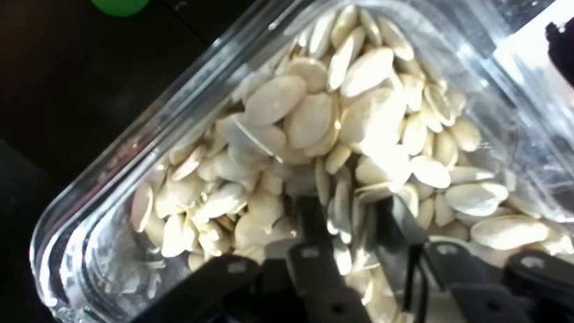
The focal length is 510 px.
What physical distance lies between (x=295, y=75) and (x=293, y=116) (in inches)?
0.48

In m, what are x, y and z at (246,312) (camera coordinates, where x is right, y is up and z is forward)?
(-0.009, -0.034, 0.115)

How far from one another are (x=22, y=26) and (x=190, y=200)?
3.29 inches

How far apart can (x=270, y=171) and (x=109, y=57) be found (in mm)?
72

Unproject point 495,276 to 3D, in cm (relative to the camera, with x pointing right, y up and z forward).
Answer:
(5.0, -2.8, 12.5)

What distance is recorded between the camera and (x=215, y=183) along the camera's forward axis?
17.0cm

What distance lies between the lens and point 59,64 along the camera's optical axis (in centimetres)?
17.9

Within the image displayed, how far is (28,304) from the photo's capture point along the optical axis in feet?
0.710

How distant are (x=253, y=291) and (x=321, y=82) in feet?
0.215

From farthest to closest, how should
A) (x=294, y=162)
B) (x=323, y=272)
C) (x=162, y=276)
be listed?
(x=162, y=276)
(x=294, y=162)
(x=323, y=272)

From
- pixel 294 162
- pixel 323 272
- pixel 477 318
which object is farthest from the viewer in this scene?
pixel 294 162

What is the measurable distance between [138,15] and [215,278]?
4.14 inches

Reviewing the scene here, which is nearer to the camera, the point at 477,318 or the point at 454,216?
the point at 477,318

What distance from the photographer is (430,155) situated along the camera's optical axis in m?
0.166

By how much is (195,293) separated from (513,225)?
0.114m

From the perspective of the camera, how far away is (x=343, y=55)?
0.147m

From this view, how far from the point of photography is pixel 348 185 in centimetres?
16.4

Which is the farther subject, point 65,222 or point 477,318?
point 65,222

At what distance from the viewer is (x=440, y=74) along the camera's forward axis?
0.512 ft

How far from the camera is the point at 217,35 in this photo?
0.182 m

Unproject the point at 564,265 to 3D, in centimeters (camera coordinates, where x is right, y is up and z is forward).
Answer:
(6.4, -2.4, 12.3)

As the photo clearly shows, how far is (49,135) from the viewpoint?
18.9cm
